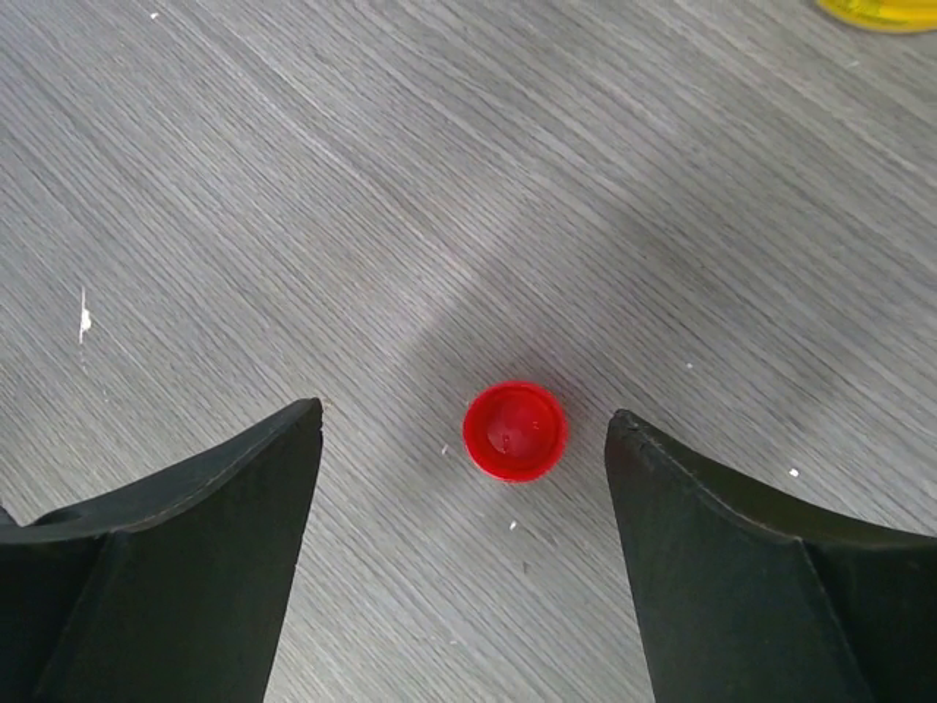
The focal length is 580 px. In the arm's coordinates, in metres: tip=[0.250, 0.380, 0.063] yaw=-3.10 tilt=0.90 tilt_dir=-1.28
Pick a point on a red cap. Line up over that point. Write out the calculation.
Red cap: pixel (516, 423)
Going straight down, the gripper lands at: (494, 406)
Error right in the picture ≈ 0.007 m
Error up in the picture ≈ -0.005 m
Picture right, in the arm's axes = (cos(yaw), sin(yaw)) = (cos(-3.10), sin(-3.10)) = (-0.999, -0.042)
Picture up, in the arm's axes = (-sin(yaw), cos(yaw)) = (0.042, -0.999)
Move = error right × picture right + error up × picture up = 0.007 × (-0.999, -0.042) + (-0.005) × (0.042, -0.999) = (-0.007, 0.005) m
New position = tip + move = (0.250, 0.380) + (-0.007, 0.005) = (0.243, 0.385) m
Distance to move = √((-0.007)² + 0.005²) = 0.009 m
Lined up before moving (within 0.02 m)? 0.009 < 0.02, so yes
